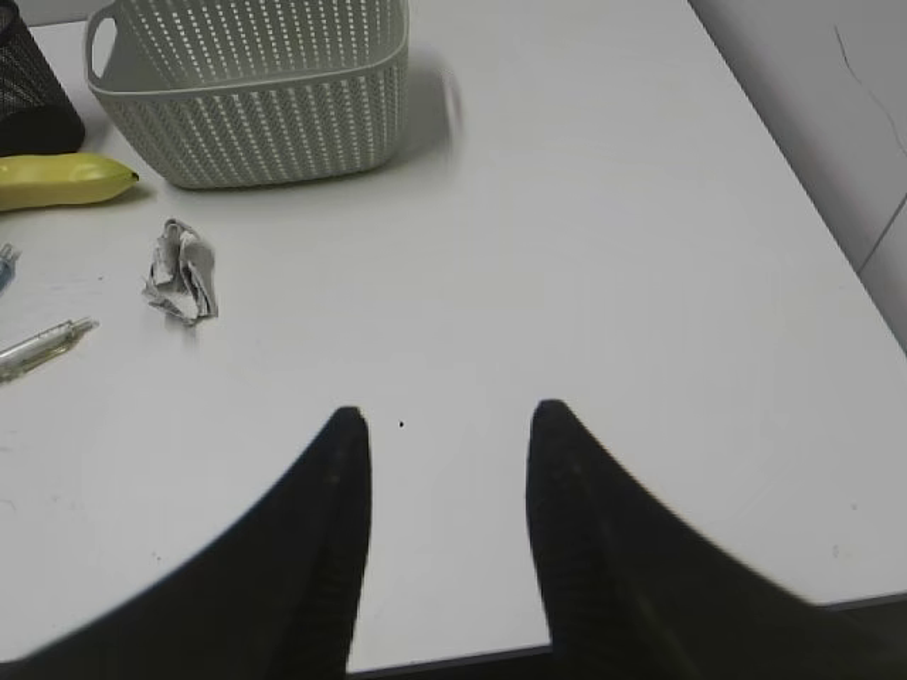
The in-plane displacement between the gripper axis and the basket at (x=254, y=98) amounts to 4.4 inches left and 0.7 inches up.
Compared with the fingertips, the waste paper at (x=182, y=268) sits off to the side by 6.3 inches left.
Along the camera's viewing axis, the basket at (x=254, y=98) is 16.6 inches out.
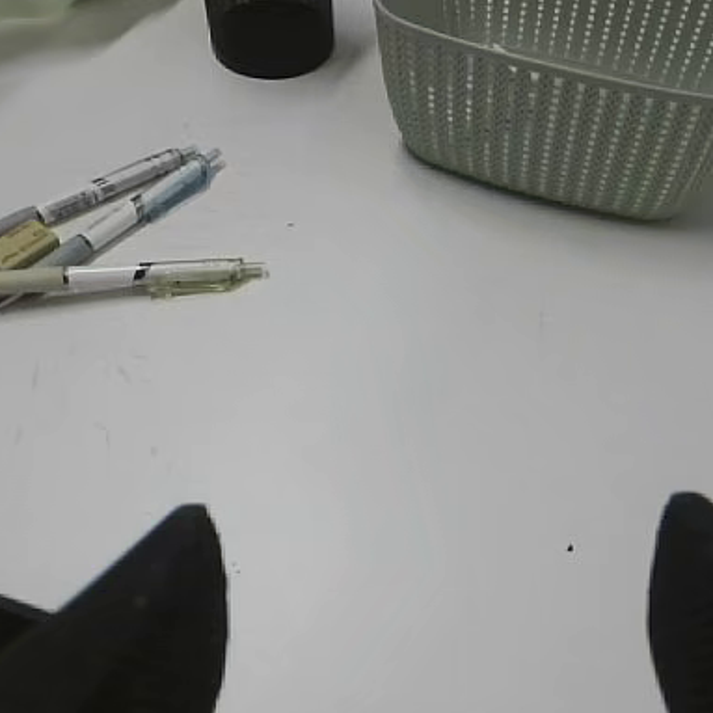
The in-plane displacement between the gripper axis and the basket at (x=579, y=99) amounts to 2.8 inches right and 0.6 inches up.
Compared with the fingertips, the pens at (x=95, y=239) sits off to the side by 6.5 inches left.
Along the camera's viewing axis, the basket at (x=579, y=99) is 17.1 inches out.
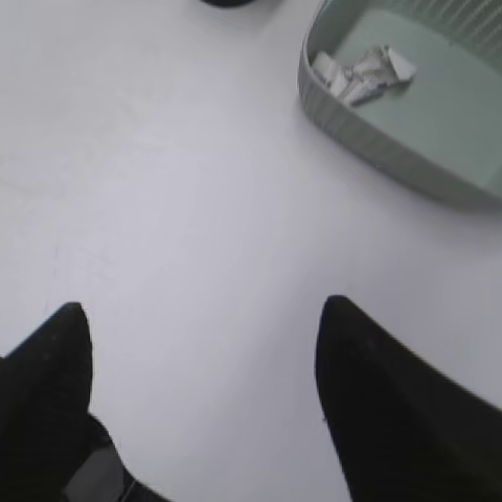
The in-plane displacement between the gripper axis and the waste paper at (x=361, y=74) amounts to 5.2 inches right and 0.6 inches up.
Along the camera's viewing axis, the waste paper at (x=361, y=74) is 16.4 inches out.
